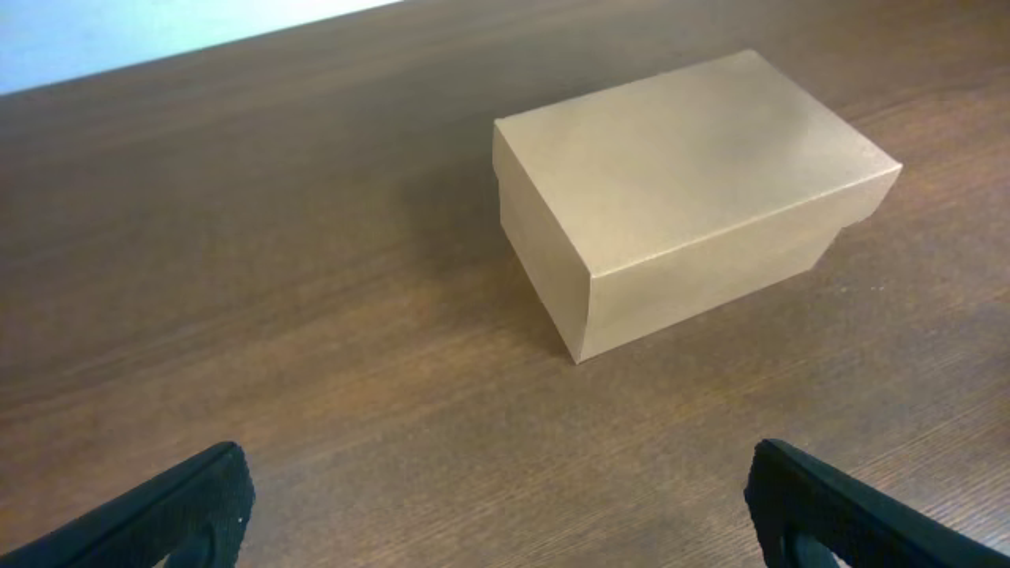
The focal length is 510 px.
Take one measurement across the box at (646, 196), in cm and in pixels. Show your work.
Physical span: about 22.0 cm
Edges: (516, 250), (841, 118)
Span in pixels = sqrt((841 - 516)^2 + (250 - 118)^2) = 351 px
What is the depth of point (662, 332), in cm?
34.9
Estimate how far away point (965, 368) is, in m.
0.326
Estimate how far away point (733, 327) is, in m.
0.349
